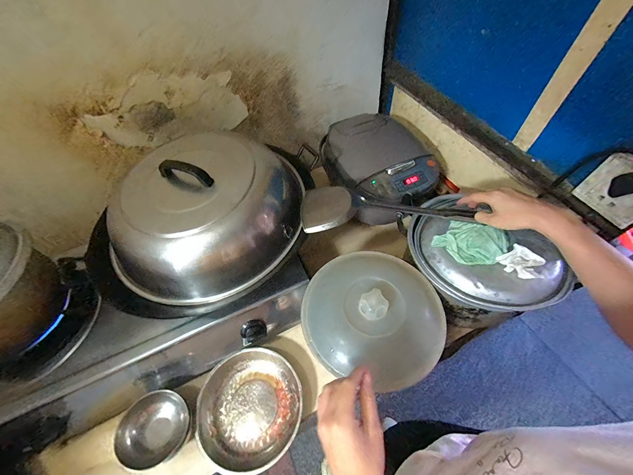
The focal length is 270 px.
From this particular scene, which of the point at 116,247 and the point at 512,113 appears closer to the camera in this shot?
the point at 116,247

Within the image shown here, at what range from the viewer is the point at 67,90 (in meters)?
0.532

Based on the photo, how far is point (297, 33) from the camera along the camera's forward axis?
63.4 centimetres

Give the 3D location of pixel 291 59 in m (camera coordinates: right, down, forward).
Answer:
(-0.062, -0.442, 0.664)

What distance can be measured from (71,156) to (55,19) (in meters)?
0.274

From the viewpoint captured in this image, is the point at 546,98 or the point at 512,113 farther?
the point at 512,113

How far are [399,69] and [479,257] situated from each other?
59.6 cm

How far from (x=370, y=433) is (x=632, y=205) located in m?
0.497

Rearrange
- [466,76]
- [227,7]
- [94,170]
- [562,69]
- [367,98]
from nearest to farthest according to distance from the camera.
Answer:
[562,69] → [227,7] → [466,76] → [94,170] → [367,98]

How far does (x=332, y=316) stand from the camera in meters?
0.456

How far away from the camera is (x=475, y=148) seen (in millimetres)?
642

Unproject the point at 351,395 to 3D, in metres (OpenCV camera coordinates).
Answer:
(0.040, 0.176, 0.298)

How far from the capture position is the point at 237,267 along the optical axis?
538mm

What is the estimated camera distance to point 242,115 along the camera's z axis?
0.713 m

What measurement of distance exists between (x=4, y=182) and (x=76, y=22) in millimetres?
396

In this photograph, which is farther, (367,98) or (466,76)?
(367,98)

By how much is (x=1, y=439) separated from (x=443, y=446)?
2.409 feet

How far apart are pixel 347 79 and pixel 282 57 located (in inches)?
8.17

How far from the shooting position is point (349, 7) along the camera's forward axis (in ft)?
2.141

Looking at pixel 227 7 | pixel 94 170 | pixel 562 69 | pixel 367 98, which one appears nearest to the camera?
pixel 562 69

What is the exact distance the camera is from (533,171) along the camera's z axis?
0.540 m

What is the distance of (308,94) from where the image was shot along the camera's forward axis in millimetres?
750

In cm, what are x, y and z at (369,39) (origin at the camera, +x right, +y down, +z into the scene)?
(14.3, -53.4, 72.0)
